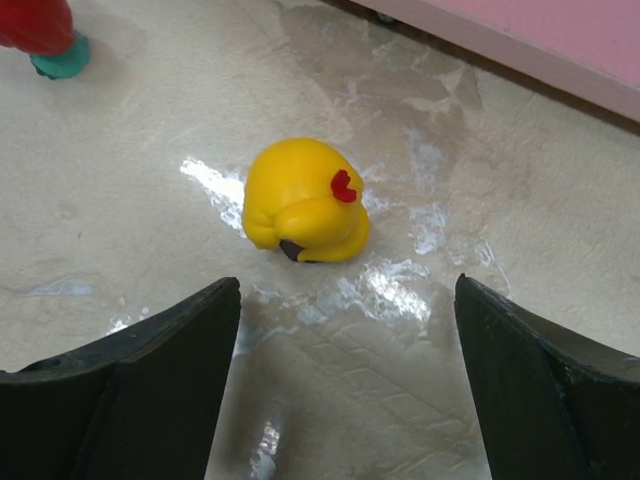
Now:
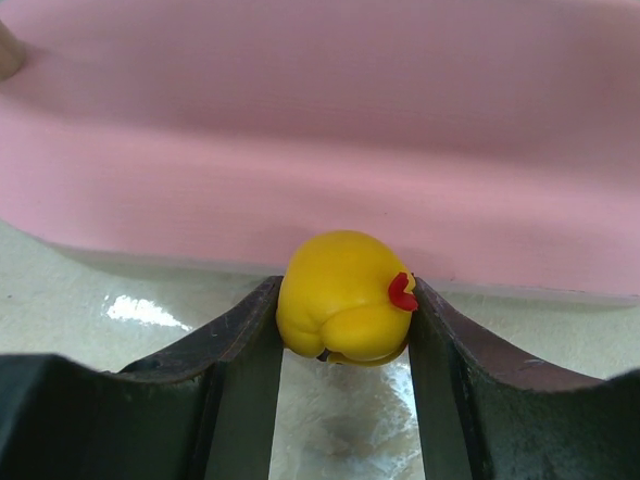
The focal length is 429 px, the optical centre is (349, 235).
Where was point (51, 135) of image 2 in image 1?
out of view
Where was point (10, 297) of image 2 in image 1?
out of view
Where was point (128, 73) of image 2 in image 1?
out of view
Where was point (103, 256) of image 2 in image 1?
out of view
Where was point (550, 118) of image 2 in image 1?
out of view
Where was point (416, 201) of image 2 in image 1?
out of view
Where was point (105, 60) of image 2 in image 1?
out of view
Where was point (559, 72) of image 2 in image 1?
out of view
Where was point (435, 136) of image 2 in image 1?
out of view
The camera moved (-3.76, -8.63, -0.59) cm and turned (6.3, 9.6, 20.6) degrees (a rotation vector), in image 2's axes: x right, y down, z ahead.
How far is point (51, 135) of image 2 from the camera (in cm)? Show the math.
Same point in image 1: out of view, so can't triangulate
Depth by eye ~ 18.9 cm
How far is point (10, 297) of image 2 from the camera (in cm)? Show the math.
Same point in image 1: out of view, so can't triangulate
Depth by eye ~ 19.1 cm
